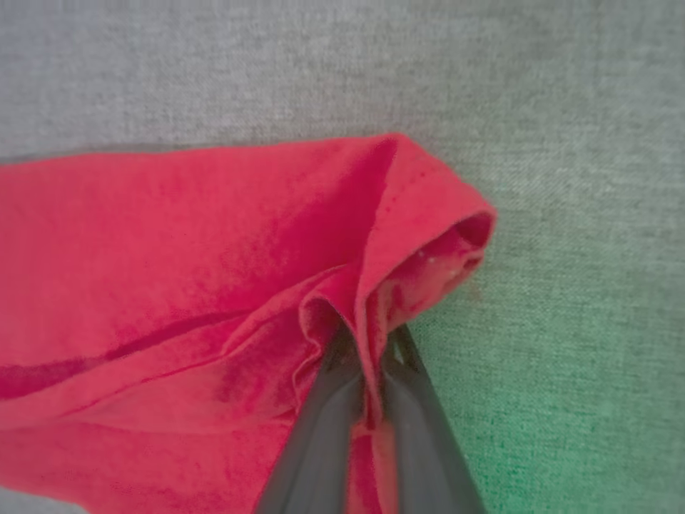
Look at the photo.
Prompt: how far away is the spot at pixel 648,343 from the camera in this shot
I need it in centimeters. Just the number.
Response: 7.8

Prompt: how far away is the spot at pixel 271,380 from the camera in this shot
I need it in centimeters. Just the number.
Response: 10.0

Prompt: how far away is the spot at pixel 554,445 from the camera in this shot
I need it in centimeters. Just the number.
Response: 8.5

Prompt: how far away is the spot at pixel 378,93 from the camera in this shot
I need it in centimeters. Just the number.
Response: 9.6

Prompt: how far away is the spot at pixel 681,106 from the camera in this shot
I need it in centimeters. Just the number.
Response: 7.5

